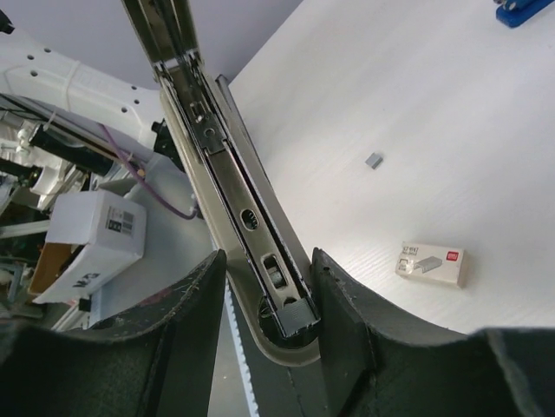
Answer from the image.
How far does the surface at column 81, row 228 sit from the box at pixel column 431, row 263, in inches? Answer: approx. 22.5 inches
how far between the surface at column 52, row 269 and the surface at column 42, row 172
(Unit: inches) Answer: approx. 26.1 inches
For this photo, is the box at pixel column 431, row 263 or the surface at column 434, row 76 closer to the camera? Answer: the box at pixel column 431, row 263
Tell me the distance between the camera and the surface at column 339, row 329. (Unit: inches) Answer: approx. 3.5 inches
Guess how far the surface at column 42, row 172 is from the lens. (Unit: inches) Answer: approx. 48.0 inches
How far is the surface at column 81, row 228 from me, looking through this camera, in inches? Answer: approx. 23.6 inches
